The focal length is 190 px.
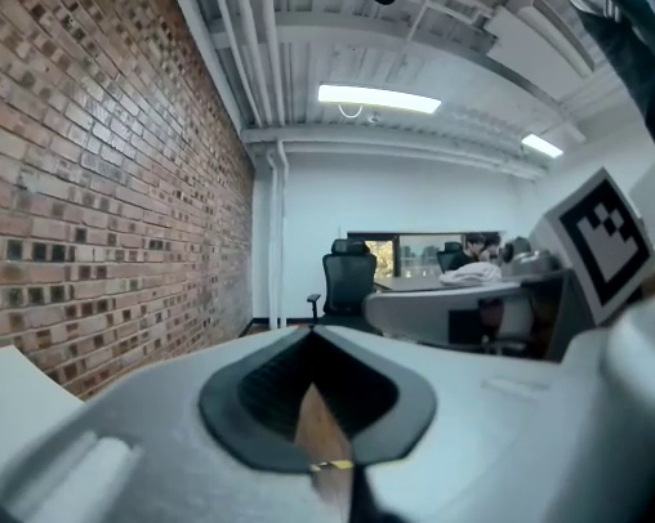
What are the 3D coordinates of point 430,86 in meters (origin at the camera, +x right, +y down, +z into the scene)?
(1.206, -1.832, 1.512)

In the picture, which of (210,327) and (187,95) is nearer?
(187,95)

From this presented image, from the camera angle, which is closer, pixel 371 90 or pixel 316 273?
pixel 371 90

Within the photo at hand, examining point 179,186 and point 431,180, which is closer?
point 179,186

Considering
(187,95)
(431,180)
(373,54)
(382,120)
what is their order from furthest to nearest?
(431,180)
(382,120)
(373,54)
(187,95)

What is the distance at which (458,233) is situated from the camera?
3045mm

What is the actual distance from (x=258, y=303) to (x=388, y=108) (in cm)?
303.7

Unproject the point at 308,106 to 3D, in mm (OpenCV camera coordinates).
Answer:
(-180, -1868, 1887)

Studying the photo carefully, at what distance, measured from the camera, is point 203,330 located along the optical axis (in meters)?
1.152

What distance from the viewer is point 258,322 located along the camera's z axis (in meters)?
2.510

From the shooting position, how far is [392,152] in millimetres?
2219

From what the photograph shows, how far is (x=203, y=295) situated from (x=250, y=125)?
1.974 meters

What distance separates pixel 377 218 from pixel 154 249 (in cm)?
255.6

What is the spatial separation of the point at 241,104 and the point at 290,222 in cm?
154.8

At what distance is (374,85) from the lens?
156.4cm

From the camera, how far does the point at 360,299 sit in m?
1.714

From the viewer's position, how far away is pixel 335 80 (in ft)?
4.917

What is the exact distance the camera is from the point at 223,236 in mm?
1502

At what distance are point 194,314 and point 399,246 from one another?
8.871 feet

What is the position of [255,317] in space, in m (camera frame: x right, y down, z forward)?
(-0.943, 0.781, 2.509)

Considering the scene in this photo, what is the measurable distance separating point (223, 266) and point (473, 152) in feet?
11.687

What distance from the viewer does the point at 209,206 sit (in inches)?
47.00

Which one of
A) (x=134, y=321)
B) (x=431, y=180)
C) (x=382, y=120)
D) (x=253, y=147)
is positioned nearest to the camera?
(x=134, y=321)
